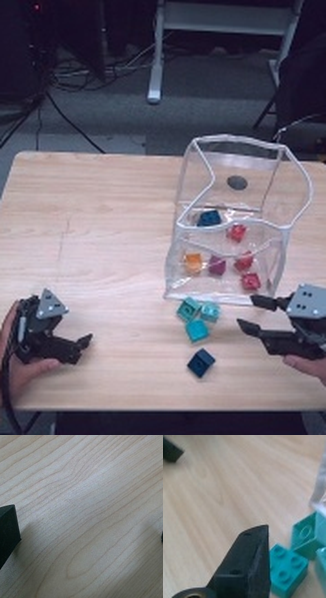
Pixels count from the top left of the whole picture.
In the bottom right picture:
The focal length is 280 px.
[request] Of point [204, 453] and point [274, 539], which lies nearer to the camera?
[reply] point [274, 539]
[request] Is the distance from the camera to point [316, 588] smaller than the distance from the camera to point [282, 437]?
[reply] yes
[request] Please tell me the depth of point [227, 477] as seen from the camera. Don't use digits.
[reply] thirty-three centimetres
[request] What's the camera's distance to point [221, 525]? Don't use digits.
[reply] twenty-eight centimetres
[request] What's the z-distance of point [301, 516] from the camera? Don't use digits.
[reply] twenty-seven centimetres
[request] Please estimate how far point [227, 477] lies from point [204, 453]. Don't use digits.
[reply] five centimetres
